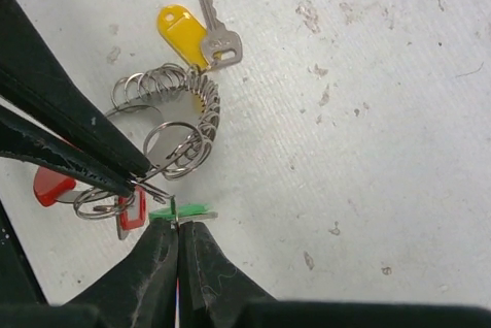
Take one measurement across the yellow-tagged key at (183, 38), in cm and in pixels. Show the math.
True span ≈ 2.2 cm
Edges: (173, 49), (199, 23)
Span in the image = √((199 - 173)² + (49 - 23)²) = 37 px
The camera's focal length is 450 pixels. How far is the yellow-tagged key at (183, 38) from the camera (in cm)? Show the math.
Depth = focal length × true span / span in the image = 450 × 2.2 / 37 = 26.8 cm
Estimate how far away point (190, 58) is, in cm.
27.7
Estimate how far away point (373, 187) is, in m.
0.262
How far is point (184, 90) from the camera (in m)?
0.276
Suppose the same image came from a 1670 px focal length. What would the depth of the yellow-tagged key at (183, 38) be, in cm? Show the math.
Depth = focal length × true span / span in the image = 1670 × 2.2 / 37 = 99.3 cm
